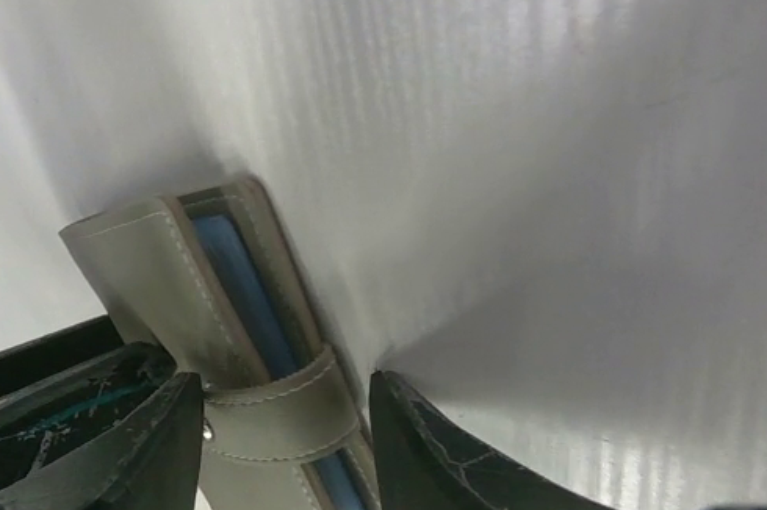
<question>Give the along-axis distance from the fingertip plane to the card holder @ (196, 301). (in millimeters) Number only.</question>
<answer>16</answer>
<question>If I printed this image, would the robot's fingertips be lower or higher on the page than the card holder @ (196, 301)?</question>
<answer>lower</answer>
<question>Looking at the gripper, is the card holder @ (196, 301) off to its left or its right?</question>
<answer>left</answer>
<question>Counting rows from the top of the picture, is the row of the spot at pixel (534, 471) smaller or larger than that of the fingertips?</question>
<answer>larger</answer>
